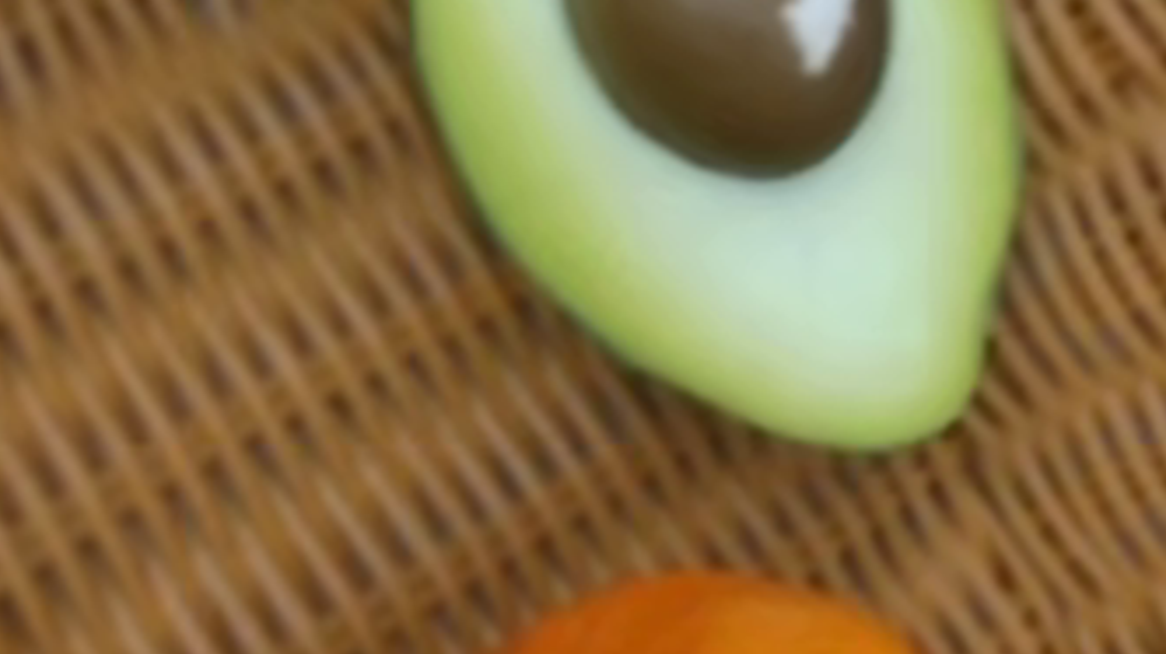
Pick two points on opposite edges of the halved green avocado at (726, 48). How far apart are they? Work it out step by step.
Real size ≈ 6.0 cm
Edges: (418, 48), (1003, 48)
Size in the image = 1003 - 418 = 585 px
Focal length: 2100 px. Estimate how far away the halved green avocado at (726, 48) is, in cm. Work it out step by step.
Distance from the camera = focal length × real size / size in the image = 2100 × 6.0 / 585 = 21.5 cm
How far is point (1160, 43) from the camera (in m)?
0.228
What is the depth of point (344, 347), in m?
0.231
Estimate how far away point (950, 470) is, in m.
0.256
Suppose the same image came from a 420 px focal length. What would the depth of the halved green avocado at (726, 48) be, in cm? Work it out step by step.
Distance from the camera = focal length × real size / size in the image = 420 × 6.0 / 585 = 4.3 cm
